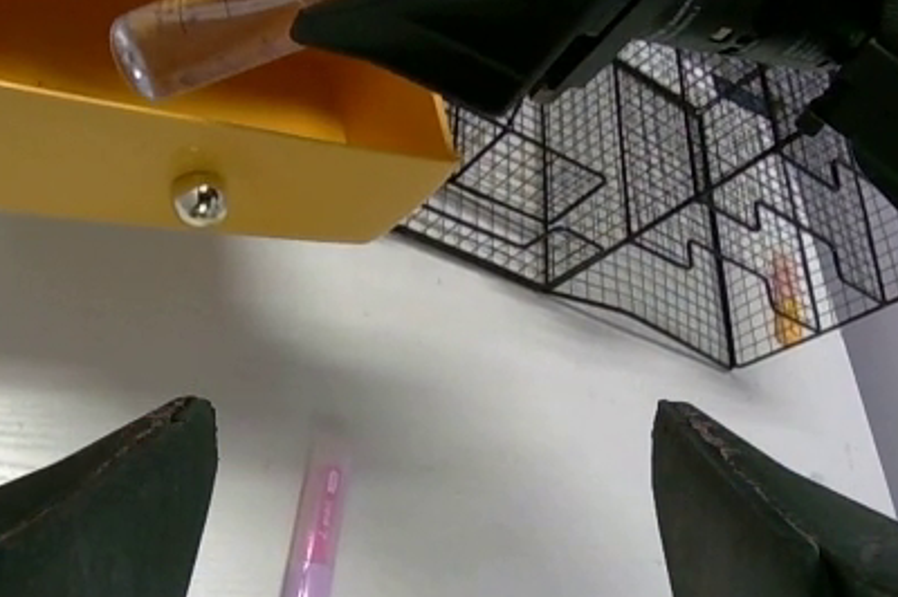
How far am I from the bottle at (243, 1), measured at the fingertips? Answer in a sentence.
The gap is 198 mm.
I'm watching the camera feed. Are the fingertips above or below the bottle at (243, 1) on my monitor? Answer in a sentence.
In the picture, the fingertips are below the bottle at (243, 1).
